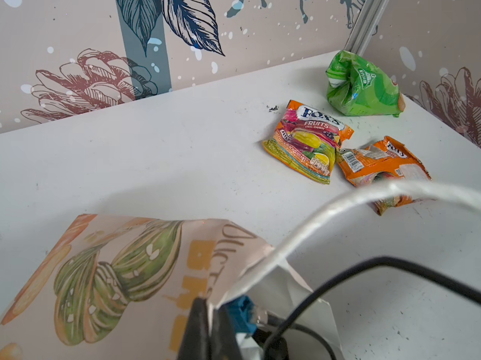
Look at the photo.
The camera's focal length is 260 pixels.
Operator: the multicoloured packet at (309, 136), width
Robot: 0.115 metres
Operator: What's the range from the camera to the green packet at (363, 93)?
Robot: 0.510 metres.
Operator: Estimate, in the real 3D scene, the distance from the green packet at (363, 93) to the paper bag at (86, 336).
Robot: Estimated: 0.571 metres.
